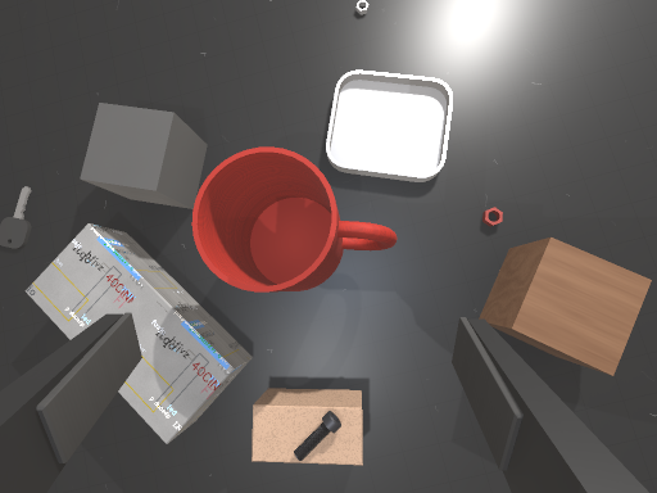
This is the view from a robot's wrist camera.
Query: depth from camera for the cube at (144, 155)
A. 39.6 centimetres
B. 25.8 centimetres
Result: B.
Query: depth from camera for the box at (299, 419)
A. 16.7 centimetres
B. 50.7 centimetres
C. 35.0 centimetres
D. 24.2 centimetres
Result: D.
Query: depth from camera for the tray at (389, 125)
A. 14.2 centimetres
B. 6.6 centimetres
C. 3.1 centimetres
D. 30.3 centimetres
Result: D.
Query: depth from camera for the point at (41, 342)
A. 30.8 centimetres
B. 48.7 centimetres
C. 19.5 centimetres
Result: A.
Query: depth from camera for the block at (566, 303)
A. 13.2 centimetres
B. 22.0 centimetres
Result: B.
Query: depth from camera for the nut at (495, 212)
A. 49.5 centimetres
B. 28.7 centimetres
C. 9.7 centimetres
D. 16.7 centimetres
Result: B.
